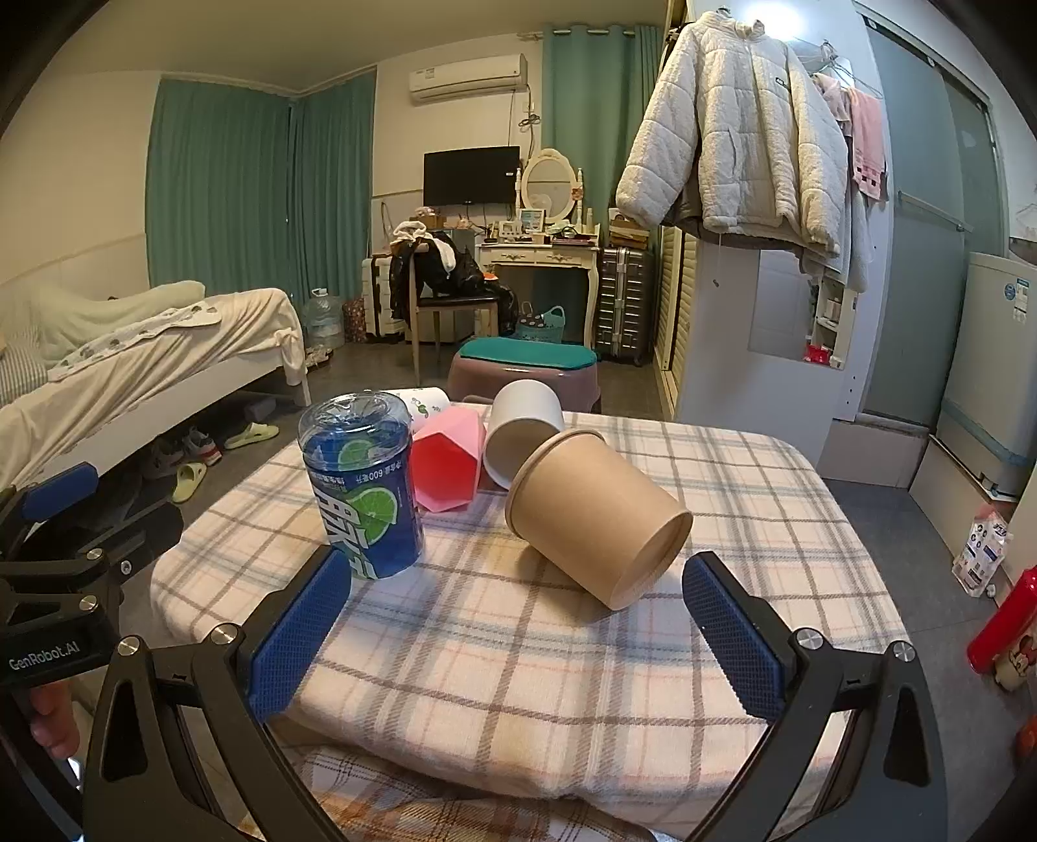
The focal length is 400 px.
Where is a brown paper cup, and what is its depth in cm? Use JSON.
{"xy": [581, 504], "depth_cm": 21.3}
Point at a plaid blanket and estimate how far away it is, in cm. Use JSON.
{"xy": [477, 668], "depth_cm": 18.6}
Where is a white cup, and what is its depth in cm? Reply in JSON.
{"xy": [527, 410], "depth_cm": 32.1}
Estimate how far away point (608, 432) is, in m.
0.433
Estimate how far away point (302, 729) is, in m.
0.158
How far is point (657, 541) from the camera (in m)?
0.202
